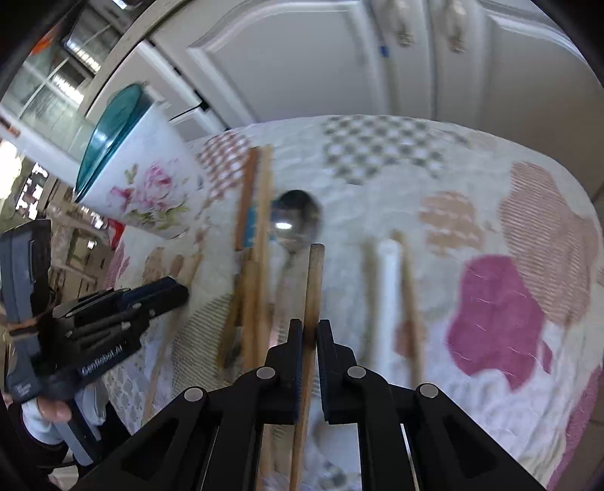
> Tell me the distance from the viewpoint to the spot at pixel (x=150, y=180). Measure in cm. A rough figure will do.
approximately 15 cm
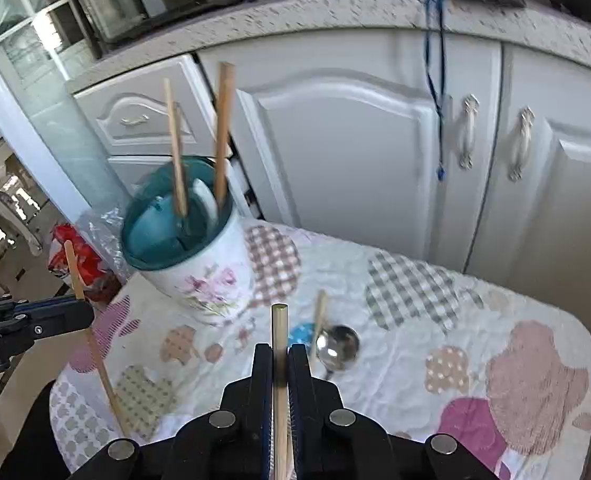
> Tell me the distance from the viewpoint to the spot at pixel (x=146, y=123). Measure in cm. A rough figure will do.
approximately 62 cm
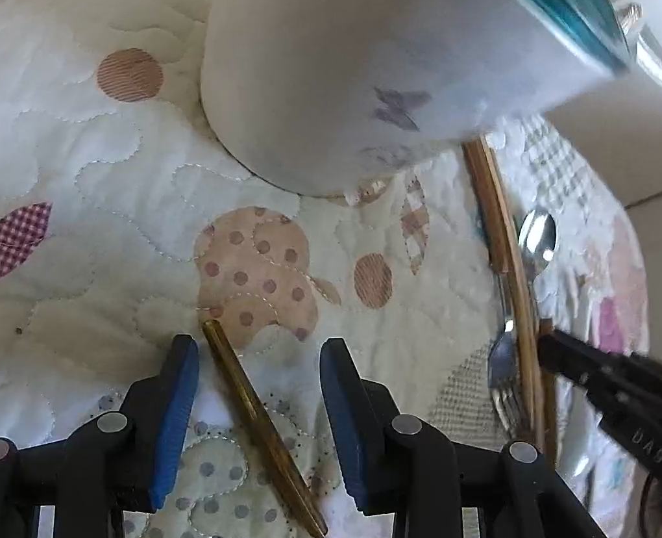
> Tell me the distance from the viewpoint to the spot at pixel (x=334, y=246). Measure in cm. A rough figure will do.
approximately 15 cm
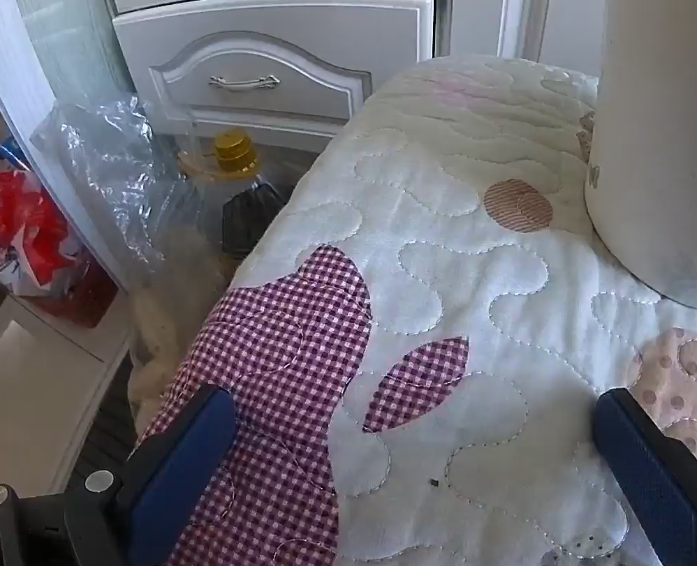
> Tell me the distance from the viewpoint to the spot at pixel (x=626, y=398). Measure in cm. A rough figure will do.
approximately 9 cm
